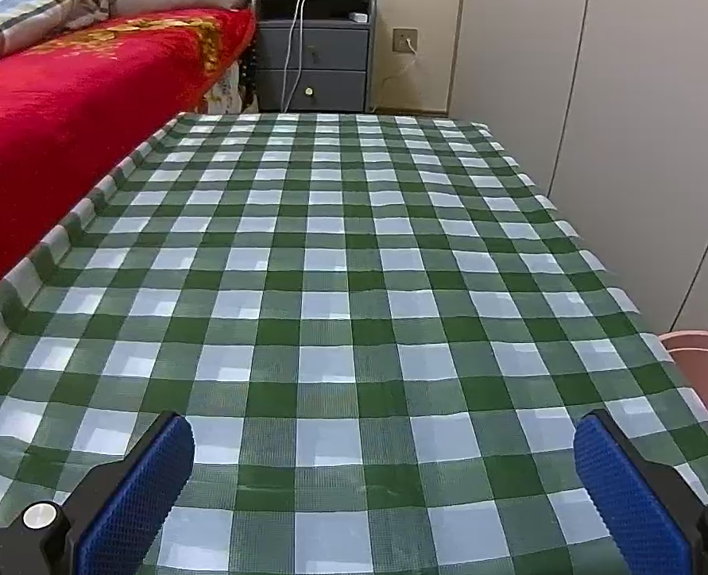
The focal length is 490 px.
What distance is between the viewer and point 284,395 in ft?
0.865

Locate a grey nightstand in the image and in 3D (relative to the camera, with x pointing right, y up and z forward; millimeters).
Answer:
[316,58], at (-111, 634, 1251)

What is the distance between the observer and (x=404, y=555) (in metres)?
0.186

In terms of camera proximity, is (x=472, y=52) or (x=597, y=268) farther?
(x=472, y=52)

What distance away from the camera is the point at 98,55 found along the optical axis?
22.05 inches

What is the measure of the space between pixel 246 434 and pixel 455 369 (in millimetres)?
127

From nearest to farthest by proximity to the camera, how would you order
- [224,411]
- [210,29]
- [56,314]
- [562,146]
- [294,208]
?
[224,411]
[56,314]
[294,208]
[562,146]
[210,29]

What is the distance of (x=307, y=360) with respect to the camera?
28.8cm

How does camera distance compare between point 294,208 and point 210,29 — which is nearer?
point 294,208

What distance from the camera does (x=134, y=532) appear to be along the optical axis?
80mm

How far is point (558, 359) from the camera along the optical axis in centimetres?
29.4

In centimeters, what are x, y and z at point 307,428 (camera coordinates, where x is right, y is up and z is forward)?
(-2.5, -7.3, 24.5)

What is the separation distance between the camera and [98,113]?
1.497 ft

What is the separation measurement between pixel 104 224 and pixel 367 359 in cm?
29.0

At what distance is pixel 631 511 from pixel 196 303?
0.979 ft

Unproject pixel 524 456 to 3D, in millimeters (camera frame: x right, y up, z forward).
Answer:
(87, -88, 231)

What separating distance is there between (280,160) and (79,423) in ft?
1.307

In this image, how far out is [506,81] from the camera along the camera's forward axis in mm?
1106
